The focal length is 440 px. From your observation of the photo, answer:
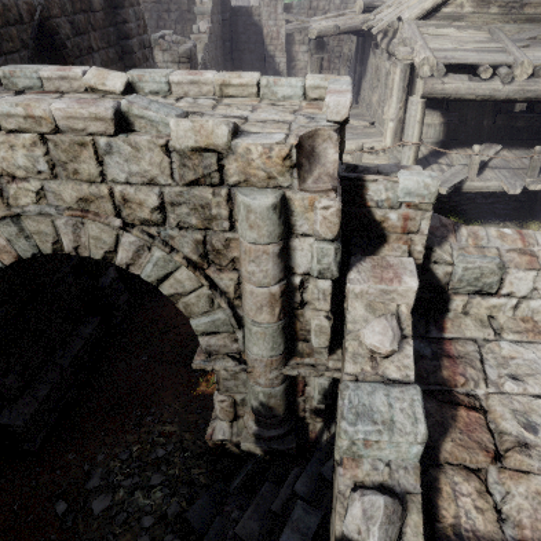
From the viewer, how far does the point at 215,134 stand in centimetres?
414

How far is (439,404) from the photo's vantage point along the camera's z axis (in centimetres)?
483

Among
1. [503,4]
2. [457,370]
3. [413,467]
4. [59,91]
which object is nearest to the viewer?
[413,467]

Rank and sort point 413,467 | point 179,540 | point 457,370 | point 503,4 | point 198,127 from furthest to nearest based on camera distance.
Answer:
point 503,4 → point 179,540 → point 457,370 → point 198,127 → point 413,467

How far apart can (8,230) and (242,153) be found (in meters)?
2.79

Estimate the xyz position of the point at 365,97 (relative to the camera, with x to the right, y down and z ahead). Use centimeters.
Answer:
(358, -649, 1616)

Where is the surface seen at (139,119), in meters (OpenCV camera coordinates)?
(-1.23, -1.45, 4.34)

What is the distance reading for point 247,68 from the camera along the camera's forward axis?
1096 inches

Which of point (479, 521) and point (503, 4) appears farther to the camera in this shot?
point (503, 4)

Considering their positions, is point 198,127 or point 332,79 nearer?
point 198,127

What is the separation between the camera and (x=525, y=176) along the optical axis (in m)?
10.5

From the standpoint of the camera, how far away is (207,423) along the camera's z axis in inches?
288

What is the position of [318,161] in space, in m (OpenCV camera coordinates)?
(0.50, -1.10, 4.41)

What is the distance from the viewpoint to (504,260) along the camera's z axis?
18.7 ft

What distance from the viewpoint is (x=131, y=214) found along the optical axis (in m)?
4.78

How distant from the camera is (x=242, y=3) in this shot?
67.9 metres

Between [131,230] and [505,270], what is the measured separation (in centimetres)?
472

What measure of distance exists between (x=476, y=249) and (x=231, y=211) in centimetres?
352

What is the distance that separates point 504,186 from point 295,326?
782 cm

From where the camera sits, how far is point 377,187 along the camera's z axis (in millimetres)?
5058

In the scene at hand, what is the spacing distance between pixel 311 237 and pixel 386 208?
1175 millimetres

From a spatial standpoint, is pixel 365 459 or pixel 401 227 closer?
pixel 365 459

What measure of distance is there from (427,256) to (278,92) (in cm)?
286
